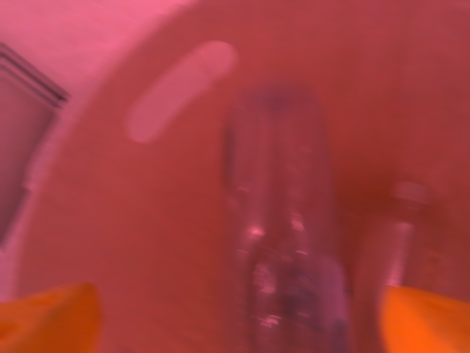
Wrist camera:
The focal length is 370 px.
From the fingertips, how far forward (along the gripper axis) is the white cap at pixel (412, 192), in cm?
21.9 cm

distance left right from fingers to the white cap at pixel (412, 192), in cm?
right by 15.4 cm

